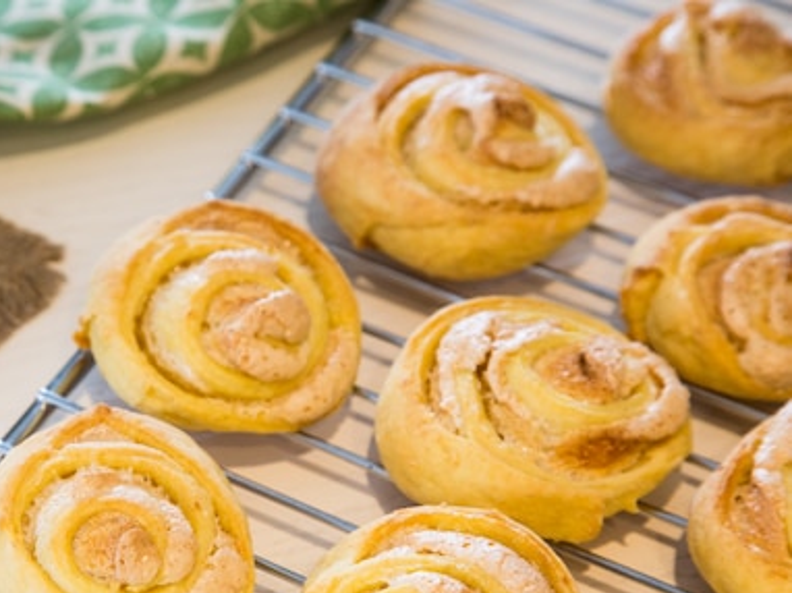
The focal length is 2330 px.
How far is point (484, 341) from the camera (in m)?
0.626
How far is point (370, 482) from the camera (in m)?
0.645
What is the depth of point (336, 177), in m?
0.680
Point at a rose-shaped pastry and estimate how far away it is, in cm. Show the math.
Location: (529, 413)
Edge pixels: (380, 397), (691, 434)
Size in the image = √((691 − 380)² + (434 − 397)²) = 313 px
True size ≈ 8.3 cm
Depth = focal length × true size / size in the image = 2330 × 8.3 / 313 = 61.8 cm
